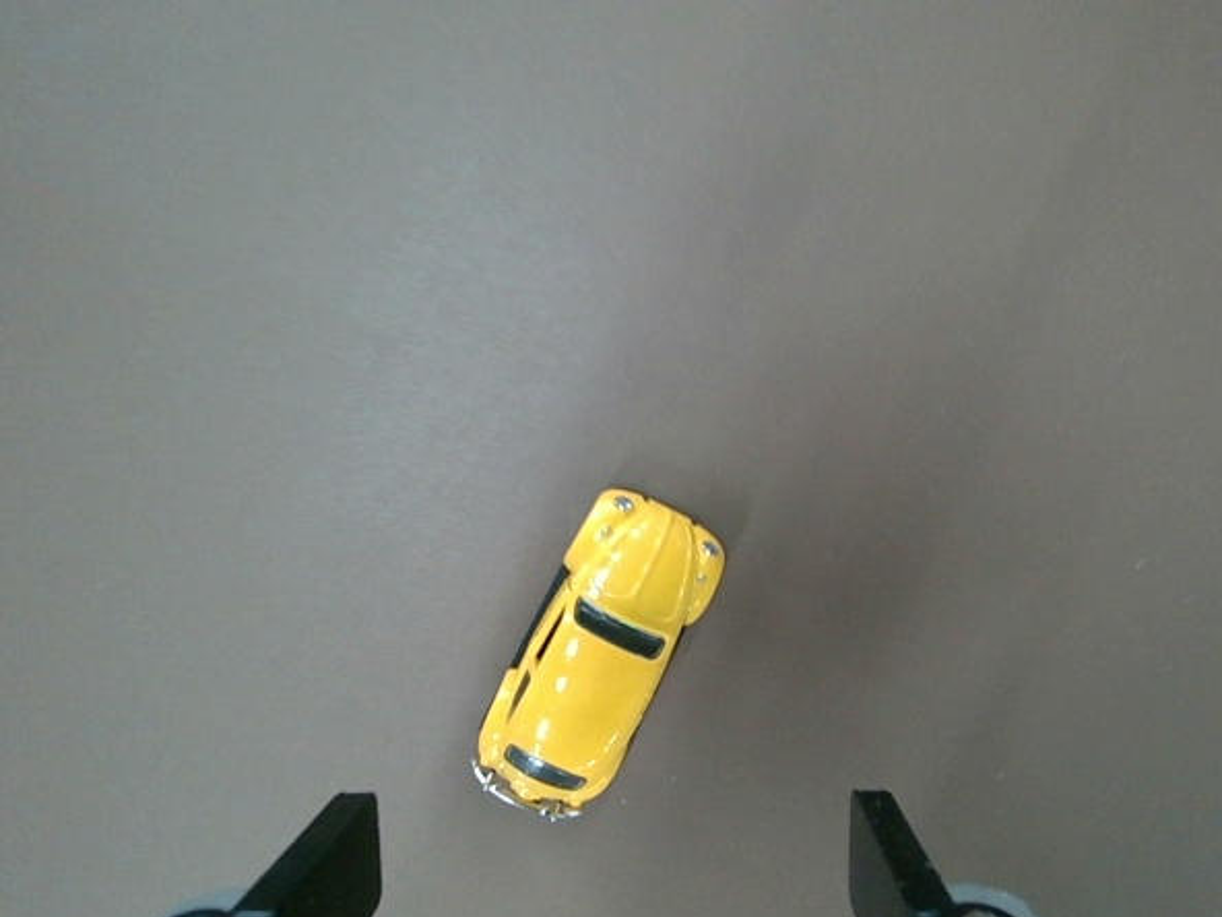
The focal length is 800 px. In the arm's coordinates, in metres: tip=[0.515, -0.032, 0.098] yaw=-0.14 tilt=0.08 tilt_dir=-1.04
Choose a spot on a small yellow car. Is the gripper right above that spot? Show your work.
Small yellow car: pixel (634, 583)
Where the gripper would land: (620, 672)
Error right in the picture ≈ 0.004 m
Error up in the picture ≈ 0.027 m
Picture right, in the arm's axes = (cos(yaw), sin(yaw)) = (cos(-0.14), sin(-0.14)) = (0.990, -0.140)
Picture up, in the arm's axes = (-sin(yaw), cos(yaw)) = (0.140, 0.990)
Move = error right × picture right + error up × picture up = 0.004 × (0.990, -0.140) + 0.027 × (0.140, 0.990) = (0.008, 0.026) m
Goal = tip + move = (0.515, -0.032) + (0.008, 0.026) = (0.523, -0.006) m
Length of the move = √(0.008² + 0.026²) = 0.027 m
Lined up (within 0.02 m)? 0.027 ≥ 0.02, so no
